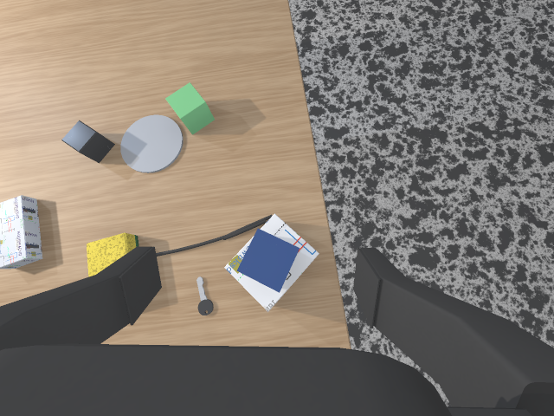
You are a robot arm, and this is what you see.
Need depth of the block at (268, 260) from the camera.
23.6 centimetres
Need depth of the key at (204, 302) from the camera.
31.8 centimetres
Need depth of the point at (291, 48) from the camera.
41.2 centimetres
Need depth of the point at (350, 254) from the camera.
122.9 centimetres
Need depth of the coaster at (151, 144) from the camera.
37.9 centimetres
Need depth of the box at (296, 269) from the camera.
27.8 centimetres
